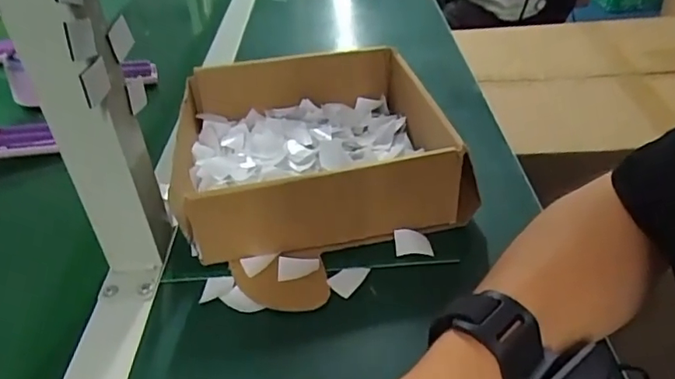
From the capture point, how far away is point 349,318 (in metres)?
0.36

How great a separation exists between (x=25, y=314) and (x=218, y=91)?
0.994 feet

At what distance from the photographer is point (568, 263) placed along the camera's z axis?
312 mm

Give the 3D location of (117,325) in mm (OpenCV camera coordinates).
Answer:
(-149, 92, 366)

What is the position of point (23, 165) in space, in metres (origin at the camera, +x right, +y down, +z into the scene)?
(-0.309, -0.023, 0.531)

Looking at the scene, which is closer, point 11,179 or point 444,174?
point 444,174

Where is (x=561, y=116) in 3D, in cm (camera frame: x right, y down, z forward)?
(33.2, -10.8, 79.9)

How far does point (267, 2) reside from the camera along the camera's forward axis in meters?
0.92

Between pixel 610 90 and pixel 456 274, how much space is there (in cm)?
53.7

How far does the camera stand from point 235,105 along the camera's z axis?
0.54m

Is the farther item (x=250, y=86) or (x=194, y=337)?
(x=250, y=86)

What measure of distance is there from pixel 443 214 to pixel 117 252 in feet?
0.81

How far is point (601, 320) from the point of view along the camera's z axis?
30.9 cm

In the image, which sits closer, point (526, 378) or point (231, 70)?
point (526, 378)

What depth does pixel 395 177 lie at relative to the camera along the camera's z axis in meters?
0.39

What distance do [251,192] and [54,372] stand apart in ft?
1.20

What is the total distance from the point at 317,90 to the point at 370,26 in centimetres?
34.5

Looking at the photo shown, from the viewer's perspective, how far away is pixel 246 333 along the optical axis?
1.159ft

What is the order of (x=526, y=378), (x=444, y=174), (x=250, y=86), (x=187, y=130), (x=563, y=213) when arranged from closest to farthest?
(x=526, y=378)
(x=563, y=213)
(x=444, y=174)
(x=187, y=130)
(x=250, y=86)

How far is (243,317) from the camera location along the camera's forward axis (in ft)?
1.20

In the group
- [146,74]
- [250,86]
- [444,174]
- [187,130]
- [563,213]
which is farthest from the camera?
[146,74]

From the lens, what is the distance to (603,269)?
1.027 feet

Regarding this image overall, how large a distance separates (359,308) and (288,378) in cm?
7.3
